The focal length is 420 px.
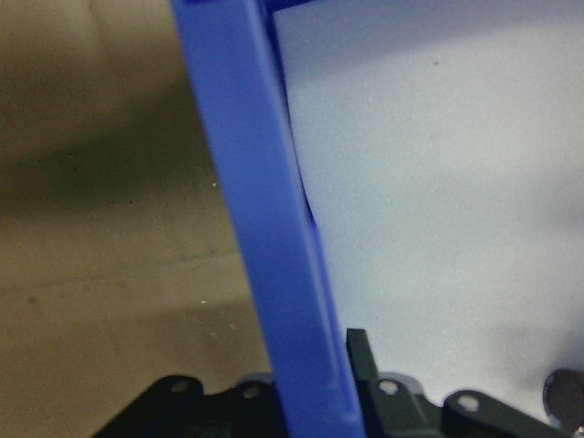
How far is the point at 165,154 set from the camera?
0.745 feet

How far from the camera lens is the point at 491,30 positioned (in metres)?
0.20

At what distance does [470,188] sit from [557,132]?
0.159 feet

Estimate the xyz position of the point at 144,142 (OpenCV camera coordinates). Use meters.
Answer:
(-0.081, -0.041, 0.225)

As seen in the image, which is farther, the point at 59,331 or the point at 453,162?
the point at 59,331

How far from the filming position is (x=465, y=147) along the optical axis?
213 millimetres

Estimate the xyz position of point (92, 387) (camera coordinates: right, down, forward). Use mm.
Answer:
(-132, 109, 274)

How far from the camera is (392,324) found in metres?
0.24

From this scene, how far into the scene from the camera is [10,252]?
0.802 ft

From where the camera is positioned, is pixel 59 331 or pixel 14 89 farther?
pixel 59 331

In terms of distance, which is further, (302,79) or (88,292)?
(88,292)

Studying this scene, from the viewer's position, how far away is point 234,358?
26.6cm

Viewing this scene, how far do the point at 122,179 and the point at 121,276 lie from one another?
0.194ft

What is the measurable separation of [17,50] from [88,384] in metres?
0.20

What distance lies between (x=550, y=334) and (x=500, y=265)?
55mm

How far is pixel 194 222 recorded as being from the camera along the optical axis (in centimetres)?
23.8

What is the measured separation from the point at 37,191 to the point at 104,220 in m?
0.04

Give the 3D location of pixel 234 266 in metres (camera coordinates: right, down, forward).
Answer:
(-0.035, 0.028, 0.246)

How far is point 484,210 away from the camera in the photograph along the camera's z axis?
0.22 m

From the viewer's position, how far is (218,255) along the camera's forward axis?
244 millimetres

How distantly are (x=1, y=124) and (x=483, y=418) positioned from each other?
25.4 cm
